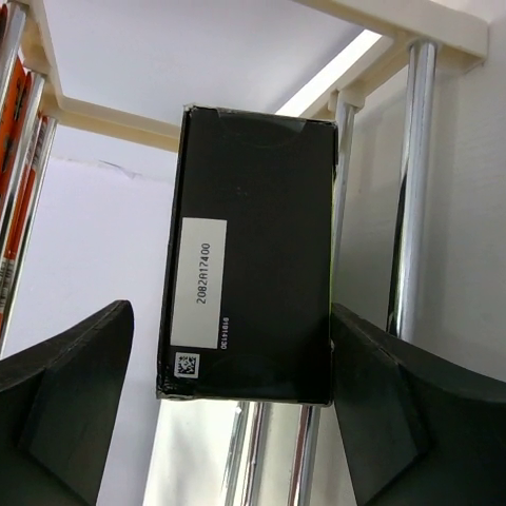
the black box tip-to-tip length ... 9 cm.
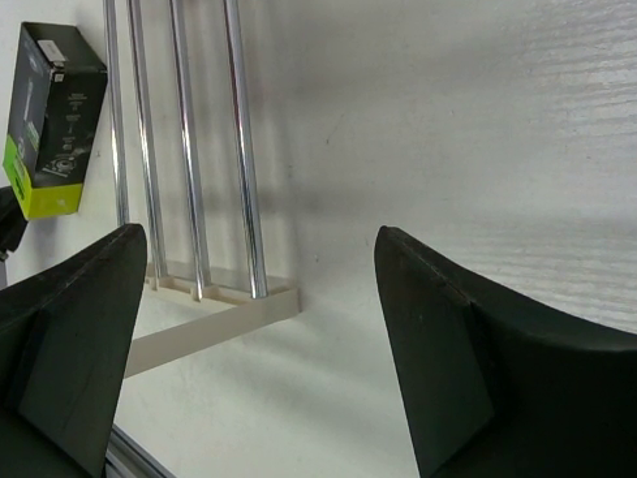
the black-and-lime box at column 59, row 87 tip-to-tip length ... 20 cm.
